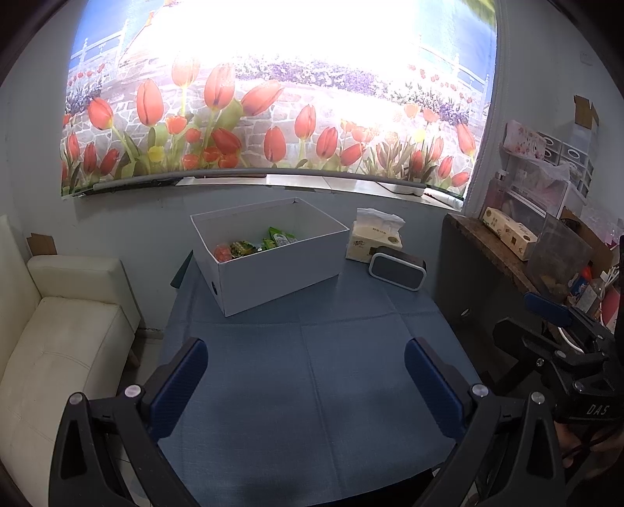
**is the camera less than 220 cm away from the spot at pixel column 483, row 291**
Yes

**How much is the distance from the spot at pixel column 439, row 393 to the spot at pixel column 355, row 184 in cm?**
~80.9 cm

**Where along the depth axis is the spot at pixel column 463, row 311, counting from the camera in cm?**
~122.6 cm

